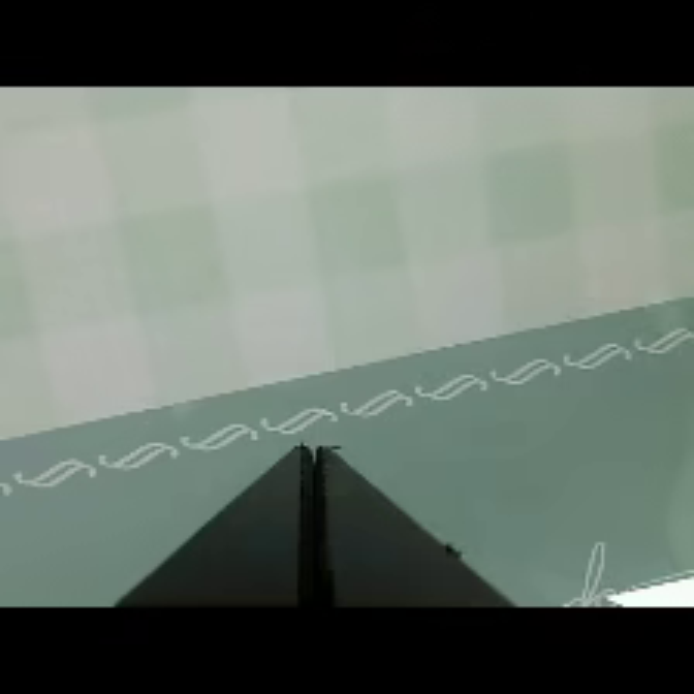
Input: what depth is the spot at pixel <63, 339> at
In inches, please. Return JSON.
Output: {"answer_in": 12.1}
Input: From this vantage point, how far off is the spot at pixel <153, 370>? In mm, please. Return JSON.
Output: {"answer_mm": 314}
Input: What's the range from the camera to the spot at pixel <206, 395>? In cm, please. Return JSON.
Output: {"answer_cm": 31.8}
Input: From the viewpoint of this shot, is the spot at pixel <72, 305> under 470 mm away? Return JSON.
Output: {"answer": true}
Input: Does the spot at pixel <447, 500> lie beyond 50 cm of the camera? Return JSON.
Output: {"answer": false}
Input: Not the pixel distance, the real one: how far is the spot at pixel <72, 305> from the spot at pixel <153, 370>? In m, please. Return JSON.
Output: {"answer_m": 0.042}
